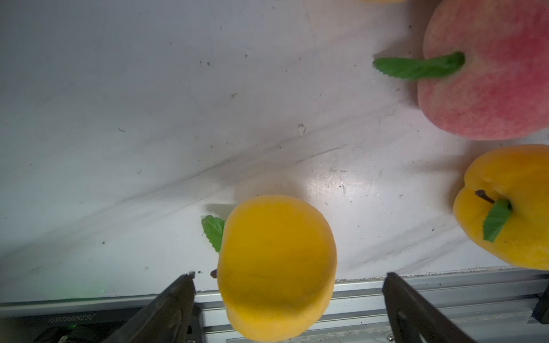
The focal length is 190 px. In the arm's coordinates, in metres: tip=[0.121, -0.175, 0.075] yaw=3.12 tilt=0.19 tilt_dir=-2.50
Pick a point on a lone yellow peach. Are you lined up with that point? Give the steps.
Lone yellow peach: at (276, 261)
Going straight down, the gripper lands at: (284, 281)
Error right in the image ≈ -0.003 m
Error up in the image ≈ 0.011 m
Image right, in the arm's axes = (cos(yaw), sin(yaw)) = (cos(3.12), sin(3.12)) = (-1.000, 0.022)
Image up, in the arm's axes = (-sin(yaw), cos(yaw)) = (-0.022, -1.000)
Move = error right × image right + error up × image up = -0.003 × (-1.000, 0.022) + 0.011 × (-0.022, -1.000) = (0.003, -0.011) m
New position = tip + move = (0.121, -0.175) + (0.003, -0.011) = (0.124, -0.186) m
Distance to move = √(0.003² + (-0.011)²) = 0.011 m
Lined up (within 0.02 m)? 0.011 < 0.02, so yes
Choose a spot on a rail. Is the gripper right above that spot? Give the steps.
Rail: at (445, 285)
Going straight down, the gripper lands at: (284, 281)
Error right in the image ≈ 0.189 m
Error up in the image ≈ -0.103 m
Image right, in the arm's axes = (cos(yaw), sin(yaw)) = (cos(3.12), sin(3.12)) = (-1.000, 0.022)
Image up, in the arm's axes = (-sin(yaw), cos(yaw)) = (-0.022, -1.000)
Move = error right × image right + error up × image up = 0.189 × (-1.000, 0.022) + (-0.103) × (-0.022, -1.000) = (-0.187, 0.107) m
New position = tip + move = (0.121, -0.175) + (-0.187, 0.107) = (-0.066, -0.068) m
Distance to move = √((-0.187)² + 0.107²) = 0.215 m
Lined up (within 0.02 m)? 0.215 ≥ 0.02, so no
